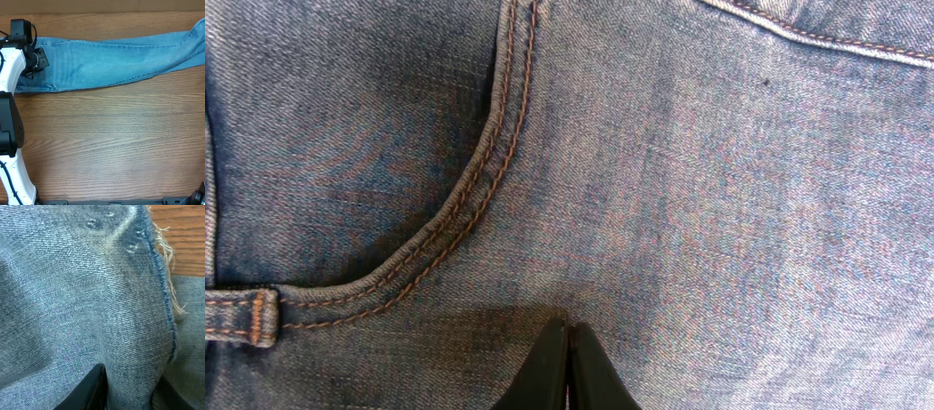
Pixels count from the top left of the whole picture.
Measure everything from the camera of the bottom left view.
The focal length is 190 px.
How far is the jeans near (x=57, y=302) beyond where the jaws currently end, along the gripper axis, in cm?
2.7
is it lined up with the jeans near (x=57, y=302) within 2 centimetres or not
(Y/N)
N
